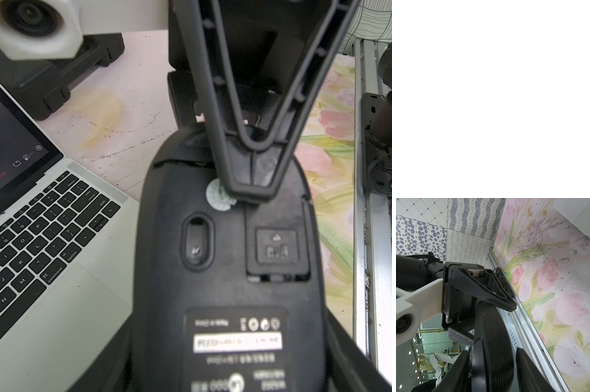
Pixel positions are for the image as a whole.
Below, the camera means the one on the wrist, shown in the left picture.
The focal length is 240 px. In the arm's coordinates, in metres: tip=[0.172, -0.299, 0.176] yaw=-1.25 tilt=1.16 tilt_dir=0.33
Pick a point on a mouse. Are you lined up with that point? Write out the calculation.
Mouse: pixel (223, 260)
Going straight down, the gripper lands at: (228, 307)
Gap right in the picture: about -0.001 m
Gap up in the picture: about 0.004 m
Picture right, in the arm's axes = (cos(yaw), sin(yaw)) = (cos(-1.25), sin(-1.25)) = (0.315, -0.949)
Picture up, in the arm's axes = (-sin(yaw), cos(yaw)) = (0.949, 0.315)
Move = gap right * picture right + gap up * picture up = -0.001 * (0.315, -0.949) + 0.004 * (0.949, 0.315) = (0.003, 0.002) m
Goal = tip + move = (0.172, -0.299) + (0.003, 0.002) = (0.175, -0.297) m
Length of the move = sqrt(0.003^2 + 0.002^2) = 0.004 m
Lined up (within 0.02 m)? 0.004 < 0.02, so yes
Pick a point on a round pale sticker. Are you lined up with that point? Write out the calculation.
Round pale sticker: pixel (218, 194)
Going straight down, the gripper lands at: (228, 307)
Gap right in the picture: about -0.002 m
Gap up in the picture: about 0.021 m
Picture right, in the arm's axes = (cos(yaw), sin(yaw)) = (cos(-1.25), sin(-1.25)) = (0.315, -0.949)
Picture up, in the arm's axes = (-sin(yaw), cos(yaw)) = (0.949, 0.315)
Move = gap right * picture right + gap up * picture up = -0.002 * (0.315, -0.949) + 0.021 * (0.949, 0.315) = (0.019, 0.009) m
Goal = tip + move = (0.172, -0.299) + (0.019, 0.009) = (0.191, -0.290) m
Length of the move = sqrt(0.019^2 + 0.009^2) = 0.021 m
Lined up (within 0.02 m)? 0.021 >= 0.02, so no
